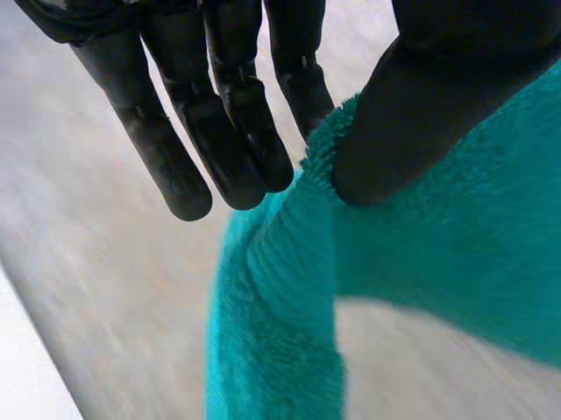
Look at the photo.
1. What's the z-distance of the spot at [66, 111] from the camera? Use a full sentence.
The spot at [66, 111] is at a depth of 75.8cm.
2. The spot at [117, 368] is less than 90cm from camera, true? Return a boolean.
True
3. At what distance from the camera does the spot at [366, 335] appear? Use a full sentence.
The spot at [366, 335] appears at a camera distance of 56.5cm.
4. please estimate depth for the spot at [81, 205]
Use a full sentence.
The depth at the spot at [81, 205] is 68.7cm.
5. What distance separates the spot at [6, 93] from the camera? Use a full sentence.
From the viewpoint of this photo, the spot at [6, 93] is 79.0cm away.
6. Give me the depth of the spot at [538, 378]. Use a full sentence.
From the viewpoint of this photo, the spot at [538, 378] is 52.3cm away.
7. please estimate depth for the spot at [383, 354]
Use a full sentence.
The range from the camera to the spot at [383, 354] is 55.4cm.
